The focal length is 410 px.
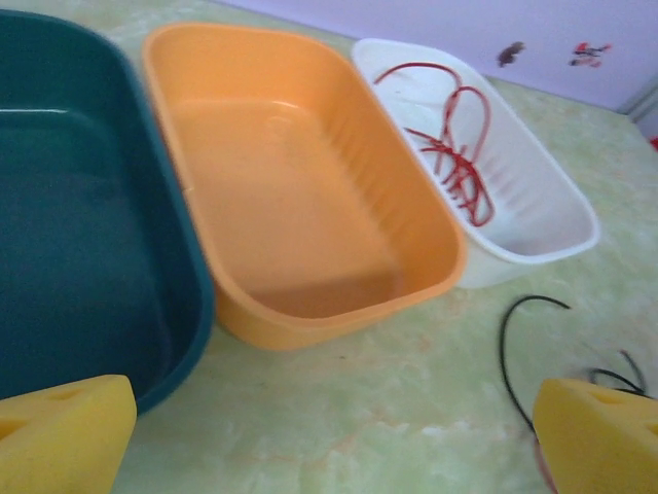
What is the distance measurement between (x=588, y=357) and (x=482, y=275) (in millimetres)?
134

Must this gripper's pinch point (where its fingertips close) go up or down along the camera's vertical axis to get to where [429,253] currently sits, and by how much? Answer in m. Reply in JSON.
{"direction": "up", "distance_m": 0.025}

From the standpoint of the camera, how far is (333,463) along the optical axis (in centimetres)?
21.9

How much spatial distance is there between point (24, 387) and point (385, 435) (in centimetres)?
18.8

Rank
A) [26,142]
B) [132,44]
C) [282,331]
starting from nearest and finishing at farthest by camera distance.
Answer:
[282,331]
[26,142]
[132,44]

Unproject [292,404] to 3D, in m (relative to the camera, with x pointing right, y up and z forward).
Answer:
(-0.021, -0.090, 0.228)

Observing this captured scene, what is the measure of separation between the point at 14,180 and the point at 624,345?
48.5cm

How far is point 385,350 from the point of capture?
0.883 feet

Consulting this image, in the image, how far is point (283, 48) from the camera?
1.069ft

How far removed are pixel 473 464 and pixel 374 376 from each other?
0.080 meters

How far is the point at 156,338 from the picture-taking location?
0.713ft

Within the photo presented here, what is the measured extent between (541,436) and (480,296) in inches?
9.73

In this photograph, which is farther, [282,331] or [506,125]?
[506,125]

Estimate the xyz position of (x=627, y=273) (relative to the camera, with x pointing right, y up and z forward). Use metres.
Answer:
(0.316, -0.028, 0.423)

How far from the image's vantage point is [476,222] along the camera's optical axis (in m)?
0.372

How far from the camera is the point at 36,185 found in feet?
0.794

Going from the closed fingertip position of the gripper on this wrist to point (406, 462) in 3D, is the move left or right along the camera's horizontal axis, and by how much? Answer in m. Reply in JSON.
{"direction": "right", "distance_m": 0.044}

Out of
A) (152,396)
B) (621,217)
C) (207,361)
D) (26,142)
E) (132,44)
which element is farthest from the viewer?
(621,217)

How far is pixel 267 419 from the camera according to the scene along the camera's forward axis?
0.719 feet

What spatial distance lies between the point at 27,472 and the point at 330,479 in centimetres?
18.0

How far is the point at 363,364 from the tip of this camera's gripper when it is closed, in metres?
0.170

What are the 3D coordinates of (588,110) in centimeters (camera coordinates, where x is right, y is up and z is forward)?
(41.9, 21.9, 64.5)

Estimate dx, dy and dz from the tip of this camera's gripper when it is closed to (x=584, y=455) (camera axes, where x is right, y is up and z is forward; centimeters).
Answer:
(4.8, -1.1, -1.8)

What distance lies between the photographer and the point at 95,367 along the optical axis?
0.200m

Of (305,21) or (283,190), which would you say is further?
(305,21)

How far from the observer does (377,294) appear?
28.6cm
